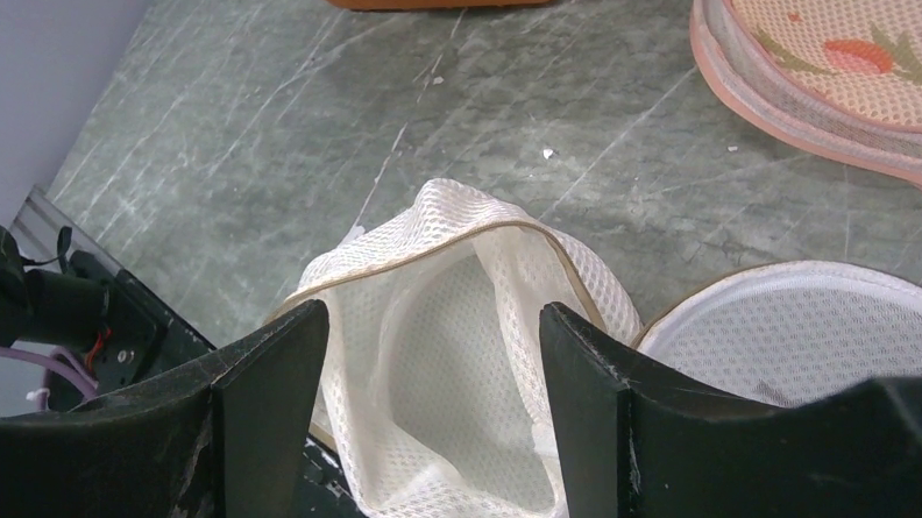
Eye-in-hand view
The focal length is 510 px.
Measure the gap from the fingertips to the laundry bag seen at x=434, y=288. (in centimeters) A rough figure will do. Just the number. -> 16
